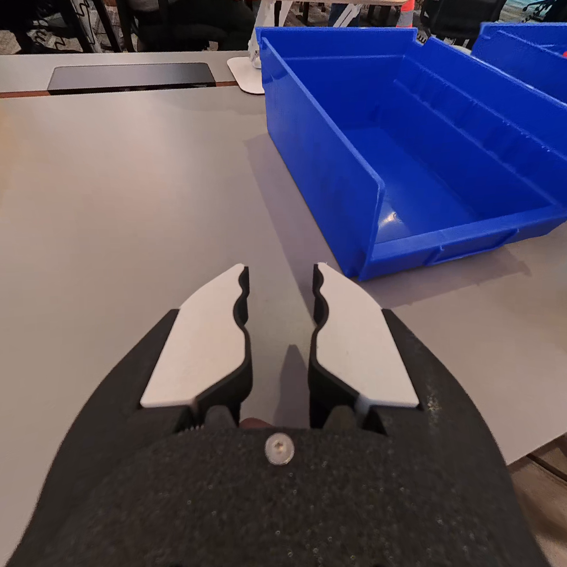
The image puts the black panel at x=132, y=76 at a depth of 411 millimetres.
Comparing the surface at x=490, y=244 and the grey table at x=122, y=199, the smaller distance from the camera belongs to the surface at x=490, y=244.
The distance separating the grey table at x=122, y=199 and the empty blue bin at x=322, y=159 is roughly 210 millimetres.
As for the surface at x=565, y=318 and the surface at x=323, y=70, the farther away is the surface at x=323, y=70.
